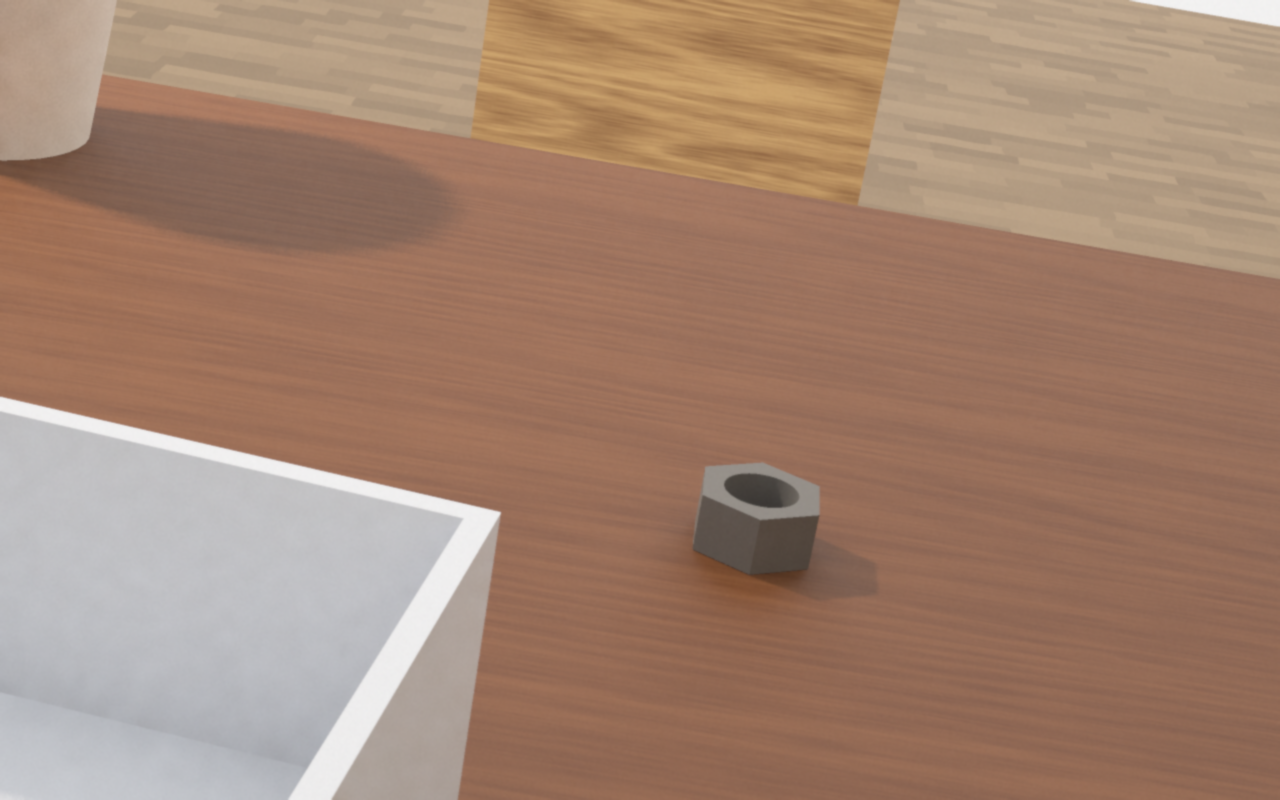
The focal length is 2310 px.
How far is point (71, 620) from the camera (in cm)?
39.5
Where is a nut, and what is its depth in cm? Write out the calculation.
Location: (756, 518)
Endpoints: (698, 508), (815, 530)
Size in the image = √((815 - 698)² + (530 - 508)²) = 119 px
Real size ≈ 2.6 cm
Distance = focal length × real size / size in the image = 2310 × 2.6 / 119 = 50.5 cm
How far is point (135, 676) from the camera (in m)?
0.397
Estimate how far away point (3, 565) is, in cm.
39.4
